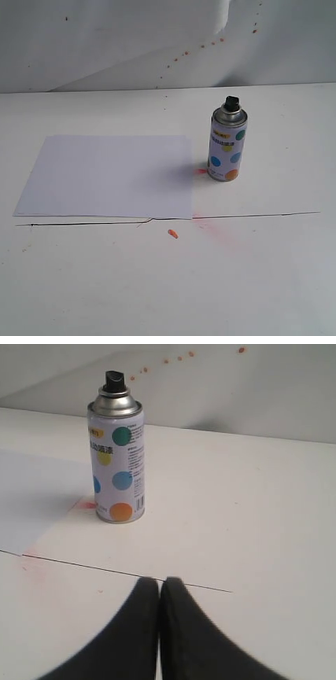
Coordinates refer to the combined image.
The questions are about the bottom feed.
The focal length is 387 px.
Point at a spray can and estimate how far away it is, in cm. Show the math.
Pixel: (116, 462)
Opposite edges: (115, 371), (115, 522)
Size in the image = 522 − 371 = 151 px
Real size ≈ 16.8 cm
Depth = focal length × real size / size in the image = 387 × 16.8 / 151 = 43.1 cm
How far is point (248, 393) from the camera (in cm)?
65.9
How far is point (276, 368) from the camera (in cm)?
62.5
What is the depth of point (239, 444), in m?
0.666
